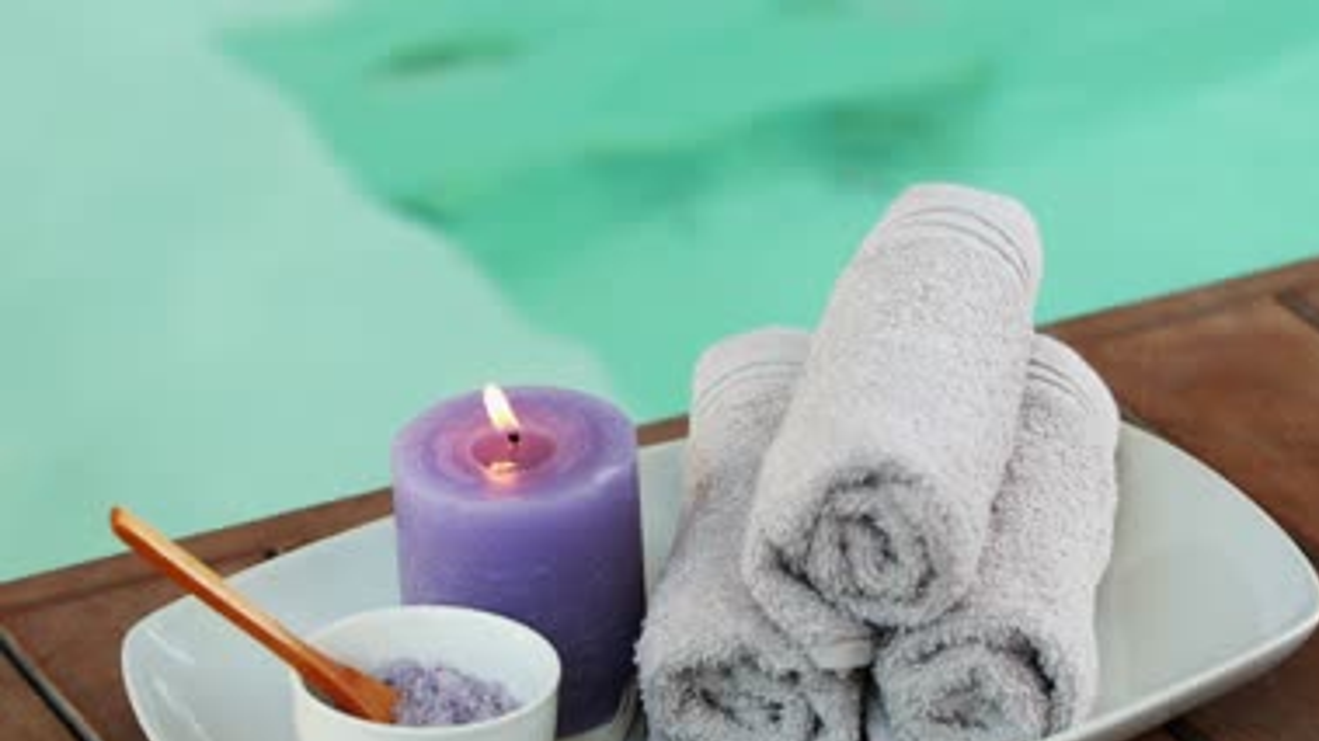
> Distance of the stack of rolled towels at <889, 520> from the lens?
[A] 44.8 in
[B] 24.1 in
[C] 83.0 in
A
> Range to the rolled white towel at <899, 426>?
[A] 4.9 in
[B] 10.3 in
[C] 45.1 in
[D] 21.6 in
C
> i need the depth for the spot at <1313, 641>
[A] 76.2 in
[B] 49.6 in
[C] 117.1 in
B
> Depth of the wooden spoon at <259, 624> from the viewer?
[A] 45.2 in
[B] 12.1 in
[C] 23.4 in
A
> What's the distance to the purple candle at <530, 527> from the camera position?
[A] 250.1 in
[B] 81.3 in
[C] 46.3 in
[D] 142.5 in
C
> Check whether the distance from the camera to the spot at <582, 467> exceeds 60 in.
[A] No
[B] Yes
A
